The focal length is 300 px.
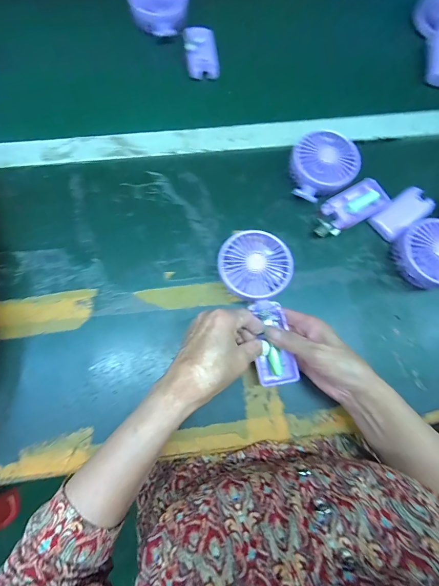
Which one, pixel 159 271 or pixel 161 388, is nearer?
pixel 161 388

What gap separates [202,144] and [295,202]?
16.1 centimetres

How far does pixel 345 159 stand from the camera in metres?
0.41

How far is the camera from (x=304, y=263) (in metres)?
0.42

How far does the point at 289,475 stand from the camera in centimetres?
28.2

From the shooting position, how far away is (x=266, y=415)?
0.37 meters

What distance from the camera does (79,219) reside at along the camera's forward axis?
0.40m

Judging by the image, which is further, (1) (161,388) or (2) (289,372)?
(2) (289,372)

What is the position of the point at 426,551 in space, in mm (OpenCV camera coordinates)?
(139, 173, 218)

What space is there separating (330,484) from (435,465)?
0.437 ft

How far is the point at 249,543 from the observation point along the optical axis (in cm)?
22.3

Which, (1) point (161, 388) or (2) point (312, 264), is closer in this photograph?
(1) point (161, 388)

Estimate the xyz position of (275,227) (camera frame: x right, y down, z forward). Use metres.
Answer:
(0.079, -0.094, 0.424)

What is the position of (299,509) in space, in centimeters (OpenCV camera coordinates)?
(6.1, 16.5, 24.4)

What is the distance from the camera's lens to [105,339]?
37.4 cm

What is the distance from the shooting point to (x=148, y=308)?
38.4cm

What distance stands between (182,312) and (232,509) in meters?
0.21

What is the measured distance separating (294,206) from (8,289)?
15.61 inches

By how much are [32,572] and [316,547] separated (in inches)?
8.38

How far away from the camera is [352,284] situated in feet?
1.35

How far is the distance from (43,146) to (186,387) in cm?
39.7

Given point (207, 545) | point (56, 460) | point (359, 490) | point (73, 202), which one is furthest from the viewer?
point (73, 202)

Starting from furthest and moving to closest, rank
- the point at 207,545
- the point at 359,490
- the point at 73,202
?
the point at 73,202 > the point at 359,490 > the point at 207,545
